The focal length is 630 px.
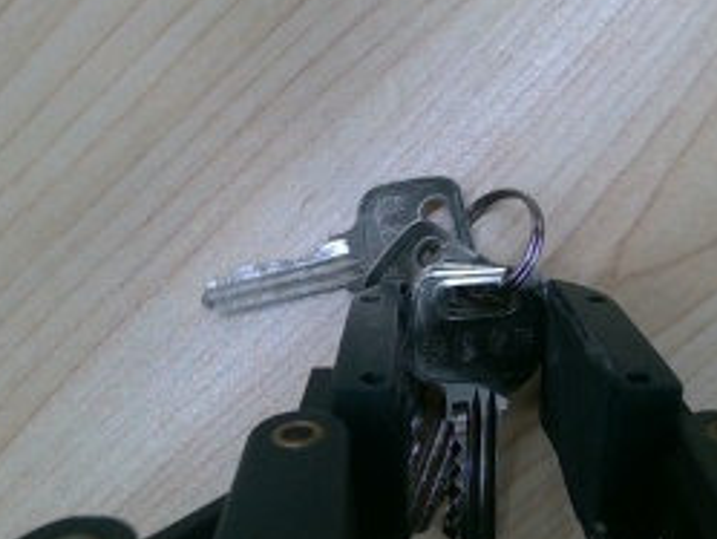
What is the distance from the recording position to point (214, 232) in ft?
0.399

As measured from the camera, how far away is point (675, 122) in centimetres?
10.7

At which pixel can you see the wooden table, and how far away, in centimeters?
[87,128], 12.7 centimeters

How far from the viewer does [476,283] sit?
0.090 meters

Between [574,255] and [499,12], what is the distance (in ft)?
0.152

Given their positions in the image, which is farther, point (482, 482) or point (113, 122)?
point (113, 122)

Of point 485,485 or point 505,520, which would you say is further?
point 505,520

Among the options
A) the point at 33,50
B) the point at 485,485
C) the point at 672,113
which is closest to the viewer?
the point at 485,485

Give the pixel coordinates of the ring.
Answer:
[505, 229]

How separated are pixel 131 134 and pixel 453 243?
7.0 cm

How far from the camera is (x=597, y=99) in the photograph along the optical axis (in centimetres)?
11.0

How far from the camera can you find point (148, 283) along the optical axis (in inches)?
4.86

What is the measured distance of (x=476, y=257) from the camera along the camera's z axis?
9.3cm

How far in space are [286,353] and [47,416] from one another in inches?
1.96

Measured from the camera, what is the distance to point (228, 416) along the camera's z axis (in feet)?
0.389

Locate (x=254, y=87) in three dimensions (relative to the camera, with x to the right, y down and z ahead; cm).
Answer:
(-1.9, -3.4, 12.2)

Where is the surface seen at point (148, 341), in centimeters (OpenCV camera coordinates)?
(-4.0, 1.4, 12.3)

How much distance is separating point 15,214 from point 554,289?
10.5 centimetres

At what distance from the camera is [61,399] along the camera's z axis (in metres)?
0.125
